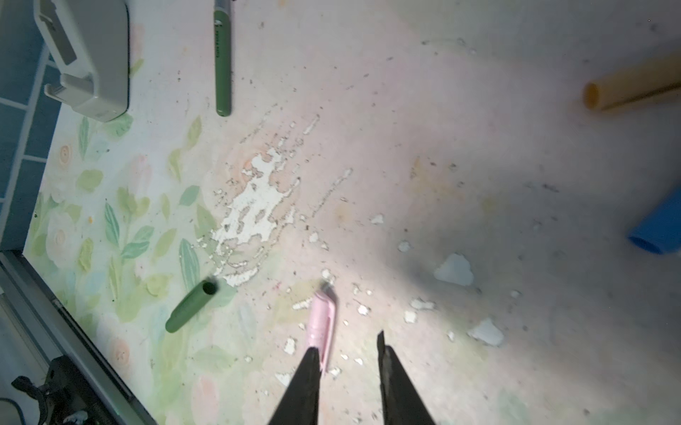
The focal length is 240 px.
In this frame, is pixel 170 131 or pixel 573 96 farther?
pixel 170 131

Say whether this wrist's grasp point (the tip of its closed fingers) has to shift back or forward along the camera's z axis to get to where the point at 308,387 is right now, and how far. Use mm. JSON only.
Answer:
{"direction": "back", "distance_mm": 22}

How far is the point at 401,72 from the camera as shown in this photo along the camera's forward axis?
0.509ft

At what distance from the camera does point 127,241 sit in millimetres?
249

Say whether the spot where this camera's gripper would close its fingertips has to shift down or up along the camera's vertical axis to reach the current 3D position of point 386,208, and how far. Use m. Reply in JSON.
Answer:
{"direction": "up", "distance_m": 0.059}

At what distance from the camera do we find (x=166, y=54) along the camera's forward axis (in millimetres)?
236

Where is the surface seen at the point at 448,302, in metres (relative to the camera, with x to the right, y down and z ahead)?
(0.060, 0.044, 0.142)

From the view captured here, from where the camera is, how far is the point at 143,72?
24.7 cm

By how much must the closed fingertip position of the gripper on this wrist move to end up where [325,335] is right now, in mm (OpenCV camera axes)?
(-13, 23, 72)

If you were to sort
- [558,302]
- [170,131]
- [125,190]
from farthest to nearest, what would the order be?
[125,190] > [170,131] > [558,302]

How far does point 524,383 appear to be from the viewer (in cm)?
12.8

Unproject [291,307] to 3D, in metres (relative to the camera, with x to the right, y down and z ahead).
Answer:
(-0.041, 0.059, 0.179)

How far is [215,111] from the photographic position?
0.693 feet

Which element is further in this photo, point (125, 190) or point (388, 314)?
point (125, 190)

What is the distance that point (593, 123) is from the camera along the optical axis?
12.1 centimetres

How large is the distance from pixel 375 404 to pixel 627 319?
0.461 ft

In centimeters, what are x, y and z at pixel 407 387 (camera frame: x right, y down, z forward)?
(1.8, 4.6, 7.1)

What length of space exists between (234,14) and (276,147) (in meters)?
0.12

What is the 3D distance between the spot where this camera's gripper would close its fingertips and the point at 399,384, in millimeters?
28

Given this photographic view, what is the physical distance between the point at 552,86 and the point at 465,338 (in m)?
0.14

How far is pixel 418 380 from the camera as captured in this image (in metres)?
0.15

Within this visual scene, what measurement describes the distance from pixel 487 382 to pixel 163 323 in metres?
0.27

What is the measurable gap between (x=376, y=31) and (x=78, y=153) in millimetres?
366

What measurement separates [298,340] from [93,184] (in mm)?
298

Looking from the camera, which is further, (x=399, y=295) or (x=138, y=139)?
(x=138, y=139)

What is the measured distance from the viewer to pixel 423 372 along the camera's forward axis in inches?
5.73

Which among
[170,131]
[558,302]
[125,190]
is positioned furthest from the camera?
[125,190]
